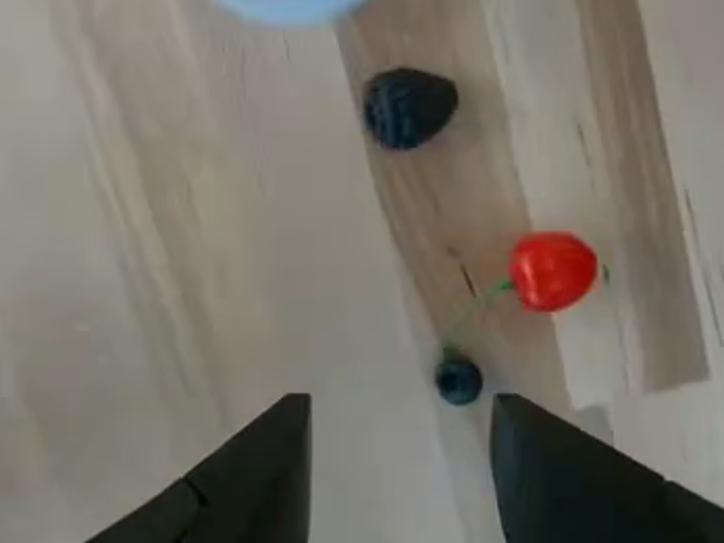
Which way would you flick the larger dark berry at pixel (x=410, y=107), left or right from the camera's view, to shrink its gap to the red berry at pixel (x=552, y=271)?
right
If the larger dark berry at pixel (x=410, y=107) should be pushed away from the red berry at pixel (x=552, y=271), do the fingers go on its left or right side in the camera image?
right
